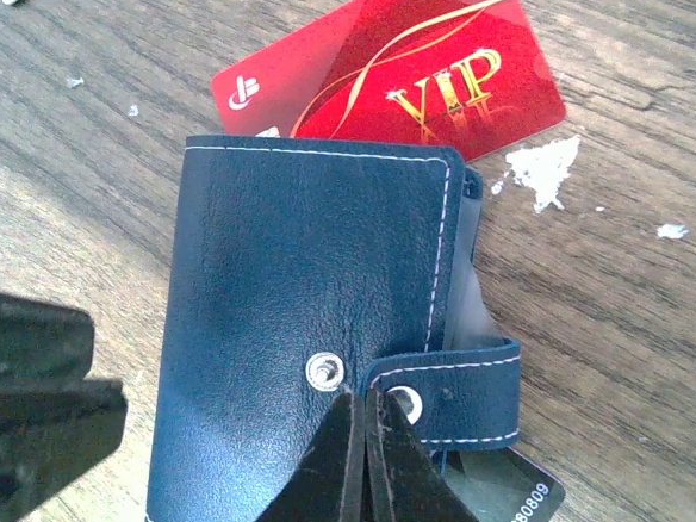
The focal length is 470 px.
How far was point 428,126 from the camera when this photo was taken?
11.9 centimetres

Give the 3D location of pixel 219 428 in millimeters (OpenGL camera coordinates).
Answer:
(-31, -40, -112)

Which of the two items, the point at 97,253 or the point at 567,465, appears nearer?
the point at 567,465

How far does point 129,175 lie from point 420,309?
0.104 m

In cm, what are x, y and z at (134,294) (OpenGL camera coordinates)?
(-6.7, -1.1, -14.5)

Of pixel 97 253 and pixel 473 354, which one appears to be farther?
pixel 97 253

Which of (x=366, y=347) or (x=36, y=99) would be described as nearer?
(x=366, y=347)

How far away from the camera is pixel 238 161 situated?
110 mm

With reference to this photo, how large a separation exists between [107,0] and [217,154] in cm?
8.6

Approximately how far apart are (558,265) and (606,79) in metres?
0.045

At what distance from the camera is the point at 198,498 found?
114mm

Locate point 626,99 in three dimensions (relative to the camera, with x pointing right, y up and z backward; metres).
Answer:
(0.065, 0.038, -0.105)

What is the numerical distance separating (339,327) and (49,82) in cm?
13.6

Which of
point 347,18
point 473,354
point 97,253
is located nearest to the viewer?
point 473,354

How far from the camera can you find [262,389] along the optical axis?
0.109 m

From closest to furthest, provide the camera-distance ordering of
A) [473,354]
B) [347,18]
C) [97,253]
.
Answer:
[473,354] → [347,18] → [97,253]

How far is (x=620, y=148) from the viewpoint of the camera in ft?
0.346

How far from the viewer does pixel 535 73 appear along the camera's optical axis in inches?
4.38

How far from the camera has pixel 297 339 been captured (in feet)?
0.349

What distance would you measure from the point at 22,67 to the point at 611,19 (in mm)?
184

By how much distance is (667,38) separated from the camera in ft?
0.338

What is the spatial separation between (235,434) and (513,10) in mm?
124

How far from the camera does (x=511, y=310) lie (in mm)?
112
